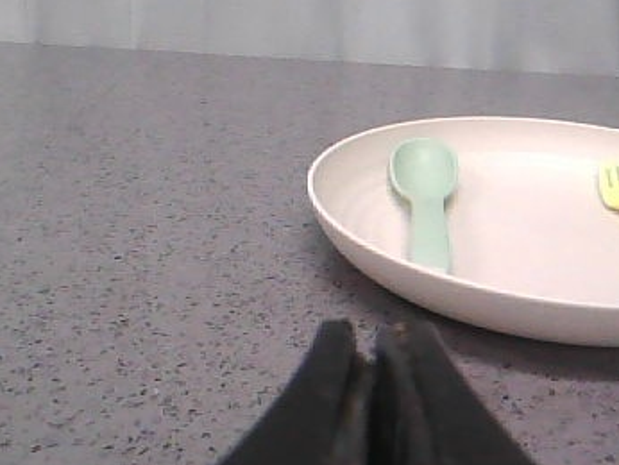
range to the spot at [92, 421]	0.279 metres
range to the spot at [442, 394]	0.099 metres
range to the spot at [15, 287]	0.361 metres
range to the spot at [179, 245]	0.399 metres
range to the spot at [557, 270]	0.376 metres
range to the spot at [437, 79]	0.711 metres
